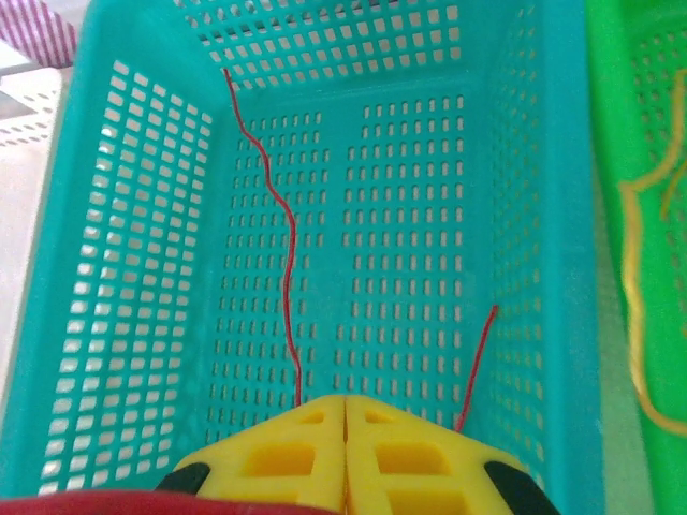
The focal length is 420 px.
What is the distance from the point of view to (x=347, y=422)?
7.7 cm

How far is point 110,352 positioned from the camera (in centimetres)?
24.6

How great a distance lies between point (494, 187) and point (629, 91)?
0.092m

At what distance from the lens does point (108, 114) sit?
0.250m

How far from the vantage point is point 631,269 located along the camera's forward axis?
13.5 centimetres

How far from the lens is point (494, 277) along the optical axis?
0.230 m

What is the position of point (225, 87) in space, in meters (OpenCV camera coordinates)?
(-0.083, -0.127, 0.311)

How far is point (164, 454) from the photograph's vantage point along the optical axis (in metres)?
0.274

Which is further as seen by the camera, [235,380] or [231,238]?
[231,238]

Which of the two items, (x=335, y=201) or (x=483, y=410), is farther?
(x=335, y=201)

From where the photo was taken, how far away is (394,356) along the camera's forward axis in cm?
25.4

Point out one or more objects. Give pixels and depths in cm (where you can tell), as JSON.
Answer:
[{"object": "teal basket", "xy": [107, 322], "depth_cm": 24.6}, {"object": "thin red cable", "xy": [293, 227]}]

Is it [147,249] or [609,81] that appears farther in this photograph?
[147,249]

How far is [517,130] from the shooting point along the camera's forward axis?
0.640 ft

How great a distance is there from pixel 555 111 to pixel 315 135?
0.597 feet

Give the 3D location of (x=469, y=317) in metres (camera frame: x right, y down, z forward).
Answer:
(0.075, 0.033, 0.241)

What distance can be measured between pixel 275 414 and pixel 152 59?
0.240 meters

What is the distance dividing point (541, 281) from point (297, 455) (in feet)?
0.376
